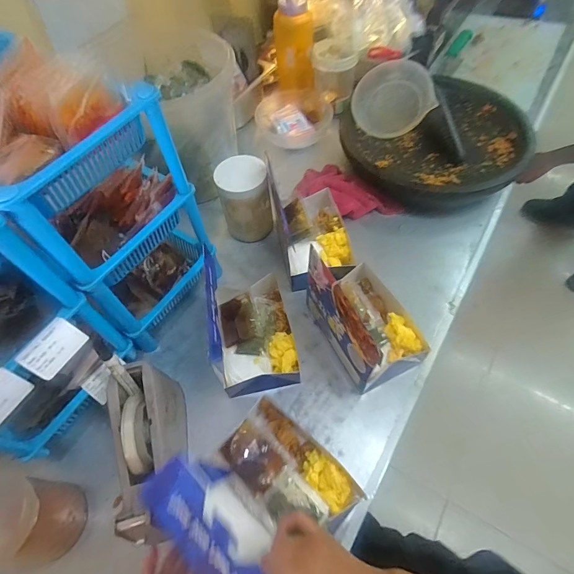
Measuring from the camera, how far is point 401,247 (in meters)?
0.678

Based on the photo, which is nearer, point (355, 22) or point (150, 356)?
point (150, 356)

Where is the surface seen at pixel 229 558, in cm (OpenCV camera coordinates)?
(-5.1, 23.8, 32.1)

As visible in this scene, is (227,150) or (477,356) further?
(477,356)

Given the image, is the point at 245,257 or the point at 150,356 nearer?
the point at 150,356

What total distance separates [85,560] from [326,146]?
87.0 cm

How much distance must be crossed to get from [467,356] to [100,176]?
1.586 m

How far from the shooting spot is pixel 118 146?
0.394m

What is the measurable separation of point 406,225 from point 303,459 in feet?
1.499

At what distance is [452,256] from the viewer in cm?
65.6

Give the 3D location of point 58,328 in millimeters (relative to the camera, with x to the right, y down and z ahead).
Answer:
(-258, 47, 413)

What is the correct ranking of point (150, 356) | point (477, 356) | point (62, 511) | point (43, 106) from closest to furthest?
point (43, 106)
point (62, 511)
point (150, 356)
point (477, 356)

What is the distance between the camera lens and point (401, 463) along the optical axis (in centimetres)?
132.0

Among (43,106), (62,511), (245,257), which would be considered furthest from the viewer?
(245,257)

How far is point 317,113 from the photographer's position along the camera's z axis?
2.931 ft

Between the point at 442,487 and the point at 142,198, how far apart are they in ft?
4.349

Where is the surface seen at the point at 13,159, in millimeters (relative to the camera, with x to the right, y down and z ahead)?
(-268, -125, 359)

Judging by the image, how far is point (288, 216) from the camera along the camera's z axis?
0.647 metres

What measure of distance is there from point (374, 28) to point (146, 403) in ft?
2.945

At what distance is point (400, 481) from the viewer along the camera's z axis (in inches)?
51.32

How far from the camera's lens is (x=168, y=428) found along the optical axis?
1.571ft

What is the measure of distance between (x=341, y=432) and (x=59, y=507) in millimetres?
367

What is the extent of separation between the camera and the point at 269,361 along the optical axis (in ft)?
1.762
